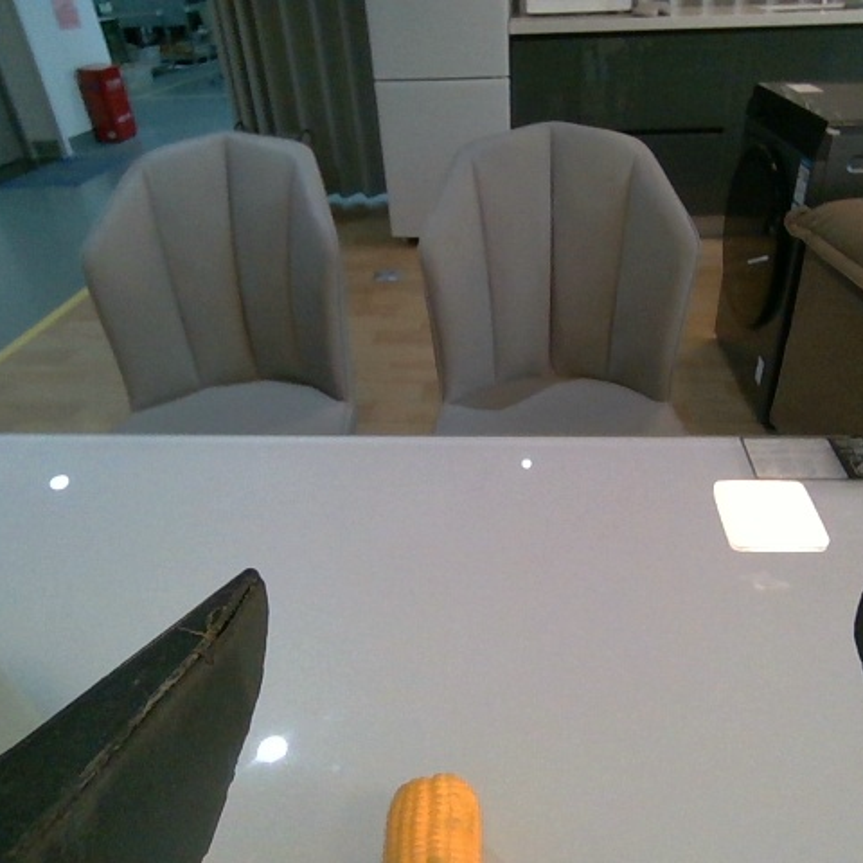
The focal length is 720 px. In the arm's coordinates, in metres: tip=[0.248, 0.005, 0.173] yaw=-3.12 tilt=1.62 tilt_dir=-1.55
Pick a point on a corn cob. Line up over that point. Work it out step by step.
Corn cob: at (435, 817)
Spot straight below the gripper: below the image
Offset right in the image: about -0.051 m
Offset up in the image: about 0.160 m
Image right, in the arm's axes = (cos(yaw), sin(yaw)) = (cos(-3.12), sin(-3.12)) = (-1.000, -0.022)
Image up, in the arm's axes = (-sin(yaw), cos(yaw)) = (0.022, -1.000)
Move = offset right * image right + offset up * image up = -0.051 * (-1.000, -0.022) + 0.160 * (0.022, -1.000) = (0.055, -0.159) m
New position = tip + move = (0.248, 0.005) + (0.055, -0.159) = (0.303, -0.154) m
Length of the move = sqrt(0.055^2 + (-0.159)^2) = 0.168 m
Lined up before moving (within 0.02 m)? 0.168 >= 0.02, so no
